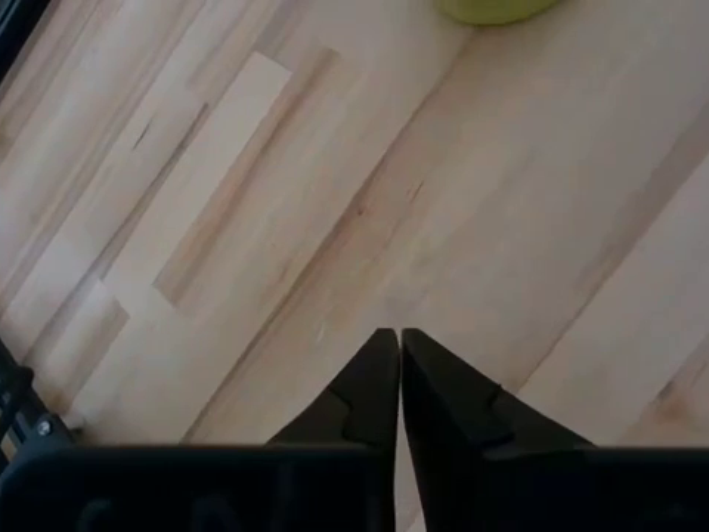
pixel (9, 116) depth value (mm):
443
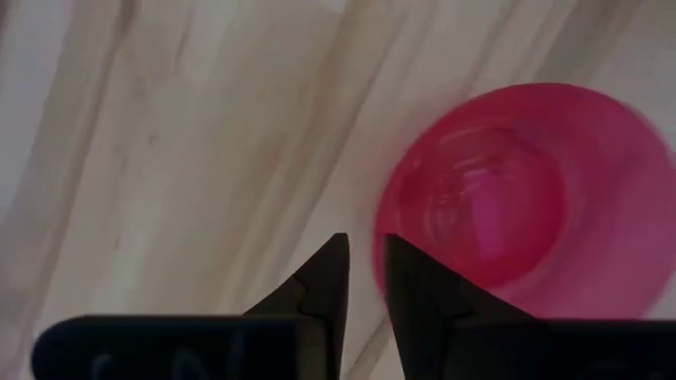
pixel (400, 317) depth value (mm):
86
